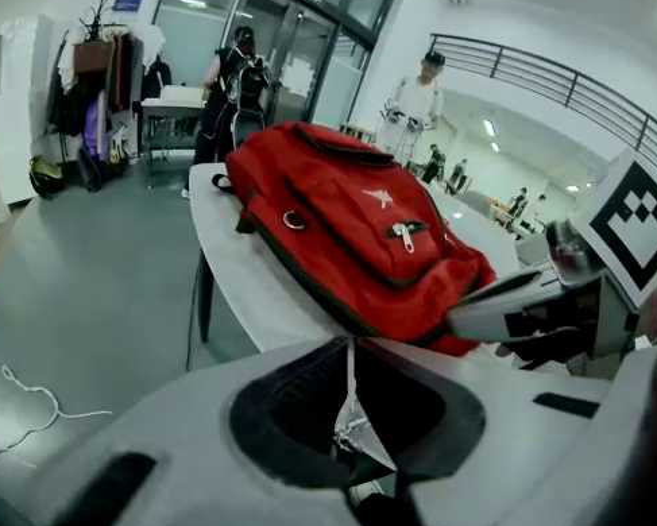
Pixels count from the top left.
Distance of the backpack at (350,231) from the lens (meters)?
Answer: 0.225 m or so.
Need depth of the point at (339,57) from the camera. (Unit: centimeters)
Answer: Somewhere near 242.3 cm.
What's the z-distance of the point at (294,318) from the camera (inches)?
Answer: About 7.3 in.
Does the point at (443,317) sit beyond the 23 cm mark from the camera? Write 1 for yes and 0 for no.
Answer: 0
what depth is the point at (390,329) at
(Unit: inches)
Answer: Somewhere near 6.7 in.
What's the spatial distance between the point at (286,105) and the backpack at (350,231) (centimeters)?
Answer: Somewhere around 343.8 cm.
